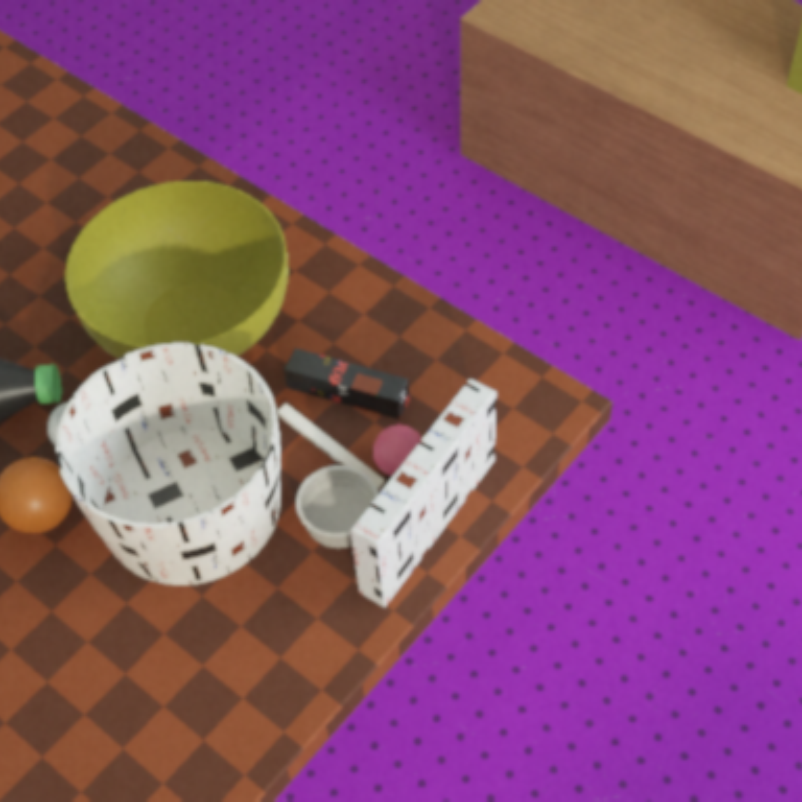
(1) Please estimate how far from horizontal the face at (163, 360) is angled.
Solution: roughly 86°
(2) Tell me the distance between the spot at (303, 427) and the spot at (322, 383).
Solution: roughly 4 cm
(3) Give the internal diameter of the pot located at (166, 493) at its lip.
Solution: roughly 15 cm
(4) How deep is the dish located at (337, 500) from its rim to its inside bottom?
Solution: roughly 2 cm
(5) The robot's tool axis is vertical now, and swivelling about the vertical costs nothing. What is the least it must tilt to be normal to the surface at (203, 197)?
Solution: roughly 84°
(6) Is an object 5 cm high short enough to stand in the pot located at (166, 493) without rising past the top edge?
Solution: yes
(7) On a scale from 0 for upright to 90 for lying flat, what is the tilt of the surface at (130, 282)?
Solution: roughly 50°
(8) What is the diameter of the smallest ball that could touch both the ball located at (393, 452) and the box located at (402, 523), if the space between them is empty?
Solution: roughly 2 cm
